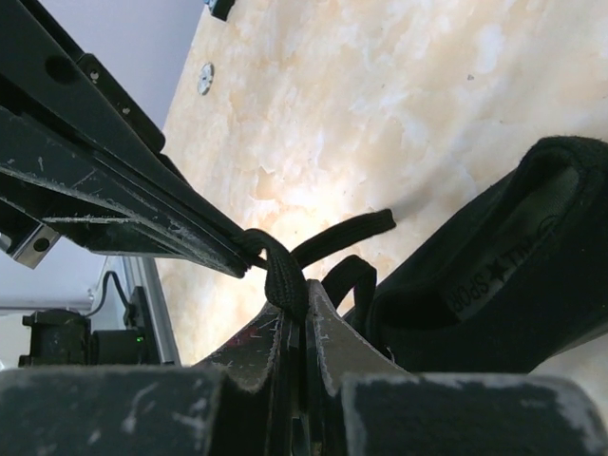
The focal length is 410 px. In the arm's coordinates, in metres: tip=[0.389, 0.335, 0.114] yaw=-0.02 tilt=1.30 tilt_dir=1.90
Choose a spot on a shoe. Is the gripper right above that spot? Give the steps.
Shoe: at (551, 261)
Going straight down, the gripper lands at: (381, 295)
Offset right in the picture ≈ 0.071 m
Offset up in the picture ≈ 0.003 m
Picture right, in the arm's axes = (cos(yaw), sin(yaw)) = (cos(-0.02), sin(-0.02)) = (1.000, -0.020)
Picture up, in the arm's axes = (-sin(yaw), cos(yaw)) = (0.020, 1.000)
Move = offset right × picture right + offset up × picture up = 0.071 × (1.000, -0.020) + 0.003 × (0.020, 1.000) = (0.071, 0.002) m
New position = tip + move = (0.389, 0.335) + (0.071, 0.002) = (0.460, 0.337) m
Length of the move = √(0.071² + 0.002²) = 0.071 m
Lined up (within 0.02 m)? 0.071 ≥ 0.02, so no
